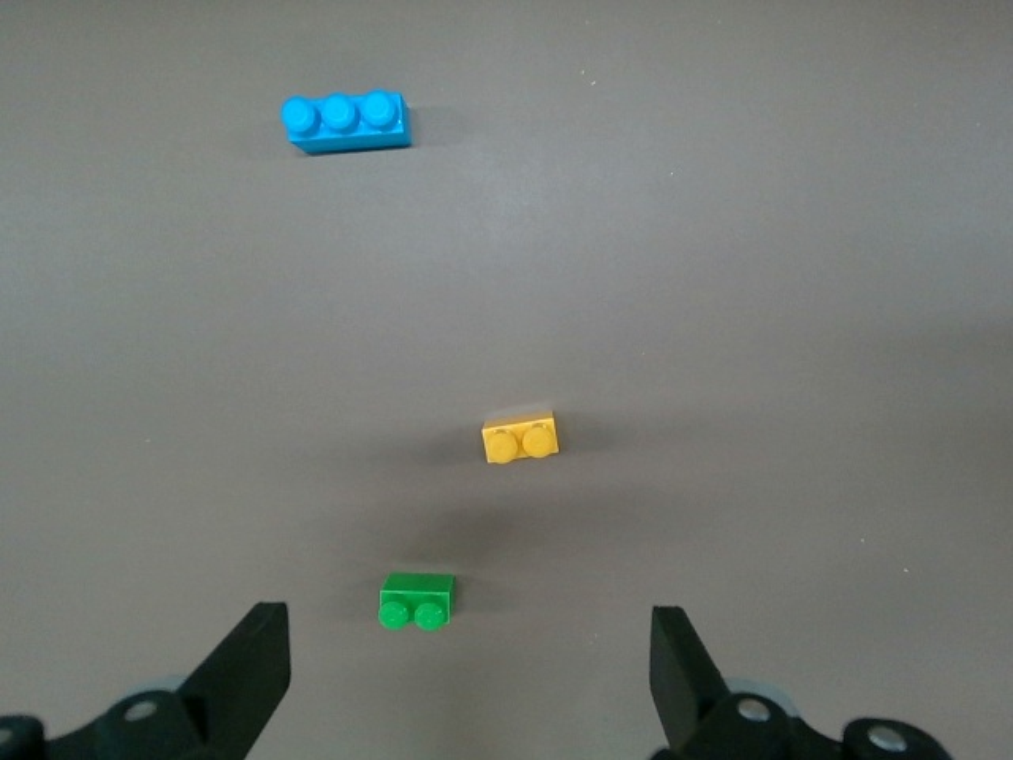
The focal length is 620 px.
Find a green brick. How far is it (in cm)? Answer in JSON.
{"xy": [413, 597], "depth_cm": 54.7}
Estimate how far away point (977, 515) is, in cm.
56.9
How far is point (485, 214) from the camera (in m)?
0.54
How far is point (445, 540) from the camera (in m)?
0.58
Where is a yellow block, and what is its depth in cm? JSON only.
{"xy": [526, 436], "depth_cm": 51.2}
